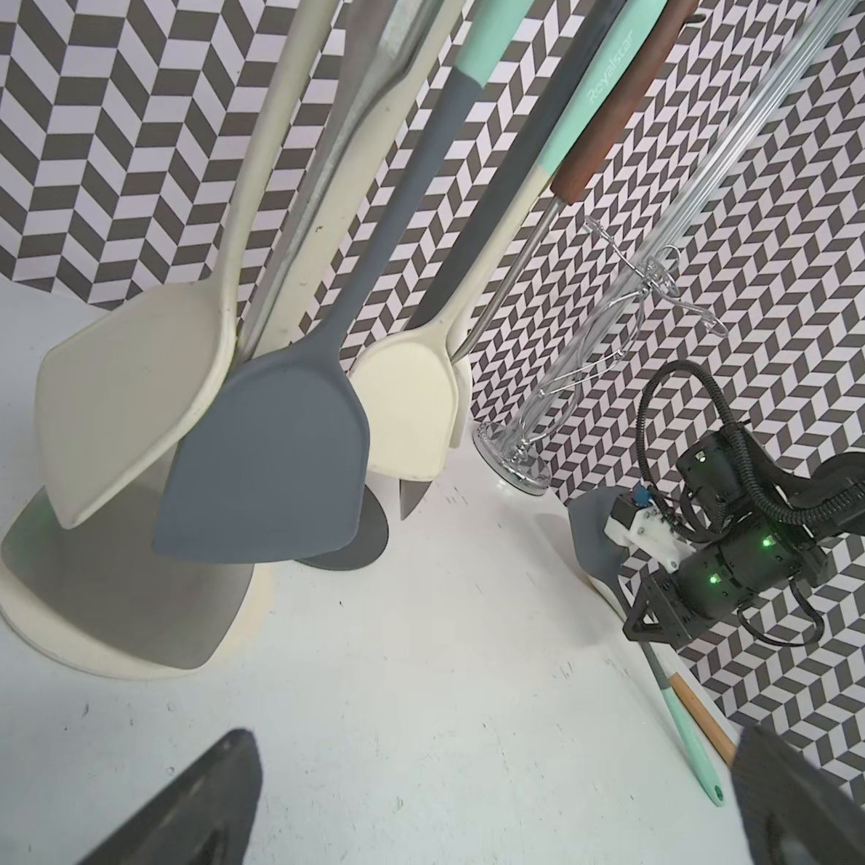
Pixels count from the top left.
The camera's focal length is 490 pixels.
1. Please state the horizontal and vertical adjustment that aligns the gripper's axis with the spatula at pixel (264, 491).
left 3.8 inches; down 1.0 inches
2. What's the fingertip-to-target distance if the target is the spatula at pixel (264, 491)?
6.5 inches
